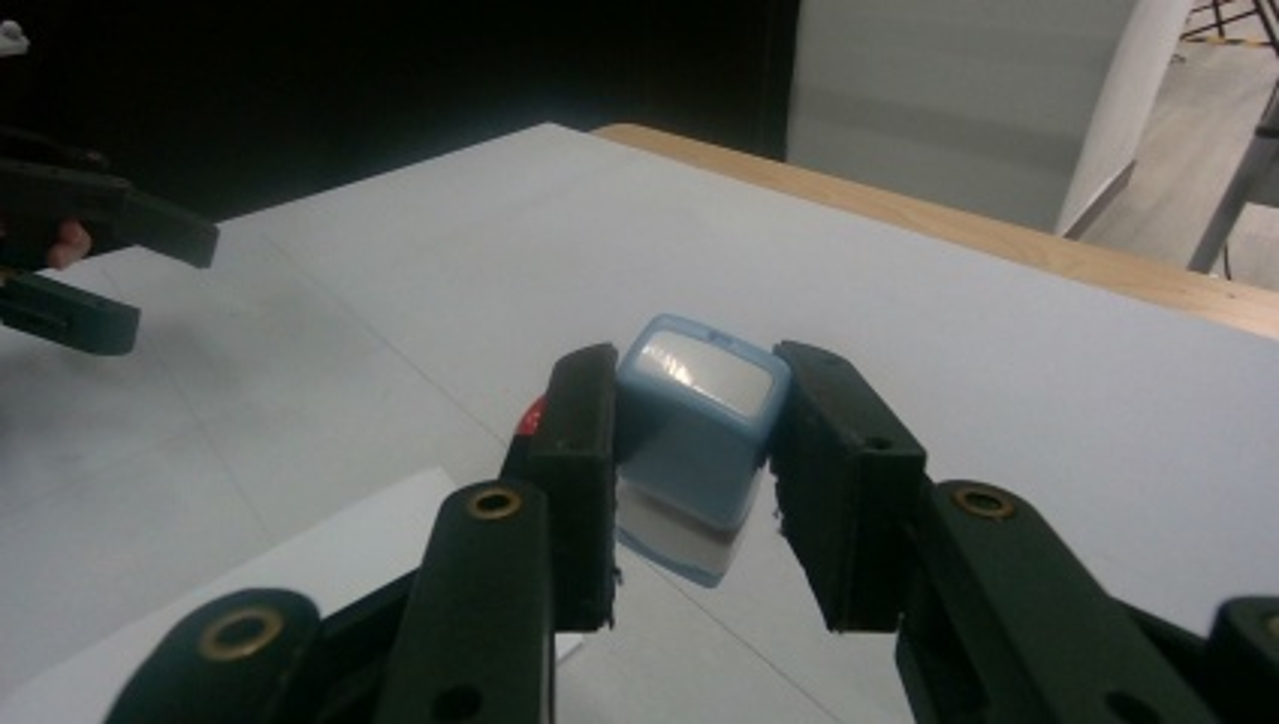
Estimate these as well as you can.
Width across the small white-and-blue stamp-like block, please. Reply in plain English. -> Something like 2.1 cm.
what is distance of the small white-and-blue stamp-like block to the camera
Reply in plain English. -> Around 9.0 cm.
